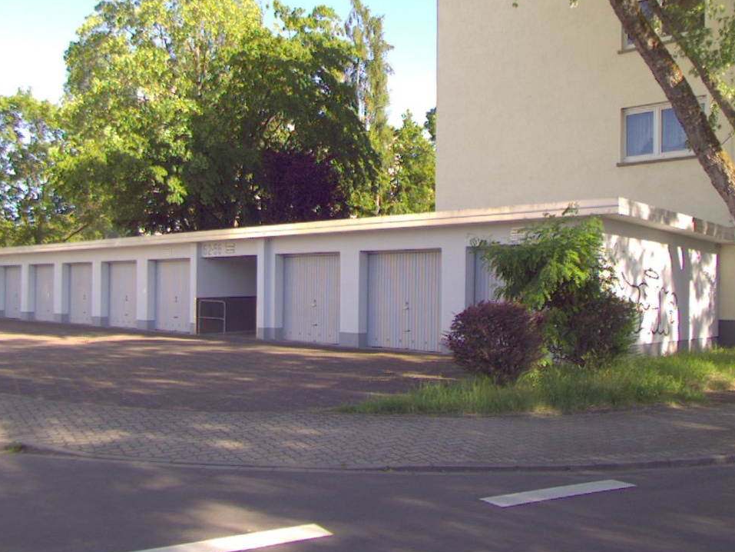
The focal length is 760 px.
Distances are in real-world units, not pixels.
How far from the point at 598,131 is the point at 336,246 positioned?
7610 mm

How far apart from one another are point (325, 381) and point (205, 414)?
2571mm

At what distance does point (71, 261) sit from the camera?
27.3 metres

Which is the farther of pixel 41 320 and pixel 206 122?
pixel 206 122

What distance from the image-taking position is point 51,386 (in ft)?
32.3

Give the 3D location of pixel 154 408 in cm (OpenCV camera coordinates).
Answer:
(-244, 146, 855)

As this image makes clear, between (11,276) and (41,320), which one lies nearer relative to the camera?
(41,320)

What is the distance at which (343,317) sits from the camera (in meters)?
17.5

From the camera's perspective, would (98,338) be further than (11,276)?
No

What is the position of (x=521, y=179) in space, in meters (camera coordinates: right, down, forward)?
(4.26, -2.59, 21.36)

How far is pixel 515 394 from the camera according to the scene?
9.27 m

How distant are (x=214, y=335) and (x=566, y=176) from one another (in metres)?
10.1

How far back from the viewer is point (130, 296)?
2449 cm

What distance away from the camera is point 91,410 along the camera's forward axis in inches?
325

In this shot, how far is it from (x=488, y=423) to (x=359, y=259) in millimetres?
9455

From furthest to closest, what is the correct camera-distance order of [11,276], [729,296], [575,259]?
[11,276], [729,296], [575,259]

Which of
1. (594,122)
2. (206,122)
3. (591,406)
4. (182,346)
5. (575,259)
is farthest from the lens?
(206,122)

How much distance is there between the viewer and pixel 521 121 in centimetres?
2142

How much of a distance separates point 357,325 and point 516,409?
28.4ft

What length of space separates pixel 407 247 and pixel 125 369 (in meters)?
6.87

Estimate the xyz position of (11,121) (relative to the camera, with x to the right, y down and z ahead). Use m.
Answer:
(-25.06, -10.43, 52.19)

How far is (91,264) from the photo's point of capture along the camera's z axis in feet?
84.1

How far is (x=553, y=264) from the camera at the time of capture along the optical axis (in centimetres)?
1044
